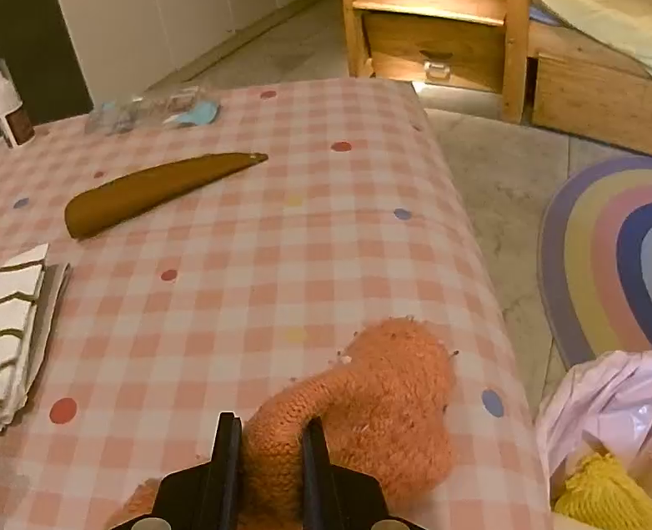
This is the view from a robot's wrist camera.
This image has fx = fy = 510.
> Which is more close to camera, pixel column 162, row 310 or pixel column 554, row 421?
1: pixel column 554, row 421
2: pixel column 162, row 310
2: pixel column 162, row 310
> Based on this photo, what's the distance between pixel column 296, row 335 and pixel column 208, row 181?
1: 4.0 inches
2: 2.5 inches
3: 6.2 inches
3: 6.2 inches
> in the picture how much farther away pixel column 362, row 63 is than pixel column 208, row 181
1: 27.7 inches
2: 42.4 inches
2: 42.4 inches
> From the camera, how far is pixel column 296, row 335?
1: 5.4 inches
2: 9.6 inches
2: 9.6 inches
> How far does pixel column 640, row 181 lie from the point of view of this shot?
1: 41.4 inches
2: 63.1 inches
1: 41.4 inches
> How far does pixel column 94, row 76 lie from the point of view of this shot?
1: 50.5 inches
2: 211.8 inches
3: 433.7 inches
4: 103.4 inches
1: 50.5 inches
> how far is it pixel column 640, row 181 to pixel column 554, row 421
1: 37.8 inches
2: 19.3 inches
3: 74.0 inches
4: 9.8 inches
1: 37.8 inches
> how far is pixel column 362, row 63 from pixel column 94, row 76 in real life
1: 30.2 inches
2: 64.9 inches
3: 14.0 inches
1: 30.2 inches
